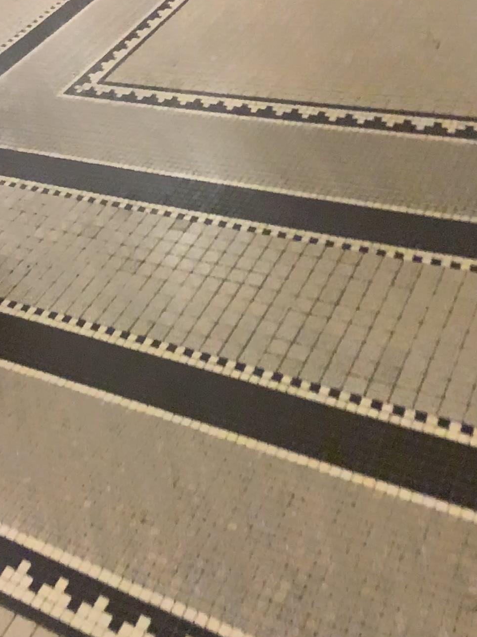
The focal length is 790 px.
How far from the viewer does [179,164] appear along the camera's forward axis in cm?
216

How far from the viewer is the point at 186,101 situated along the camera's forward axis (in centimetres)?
240

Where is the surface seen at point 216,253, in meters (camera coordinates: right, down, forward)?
(-0.05, -0.15, 1.86)

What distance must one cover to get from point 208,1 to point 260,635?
95.7 inches

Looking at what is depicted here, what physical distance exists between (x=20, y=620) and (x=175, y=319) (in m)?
0.69

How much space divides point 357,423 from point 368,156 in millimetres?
864

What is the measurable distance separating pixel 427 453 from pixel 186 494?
42 cm

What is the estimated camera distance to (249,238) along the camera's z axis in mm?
1879

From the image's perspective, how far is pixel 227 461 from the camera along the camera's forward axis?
1.42 meters

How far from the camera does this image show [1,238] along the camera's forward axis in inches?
79.6

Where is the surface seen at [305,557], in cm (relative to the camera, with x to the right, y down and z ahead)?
(10, 38, 127)

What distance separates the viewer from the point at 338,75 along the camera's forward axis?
7.79ft

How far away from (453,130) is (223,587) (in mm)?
1363

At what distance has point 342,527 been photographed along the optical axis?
1.30 meters

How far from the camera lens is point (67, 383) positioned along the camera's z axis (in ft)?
5.33

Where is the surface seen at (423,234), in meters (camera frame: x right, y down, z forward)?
(0.42, -0.19, 1.80)

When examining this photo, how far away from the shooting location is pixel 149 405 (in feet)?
5.11

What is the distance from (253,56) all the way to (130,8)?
2.49 feet
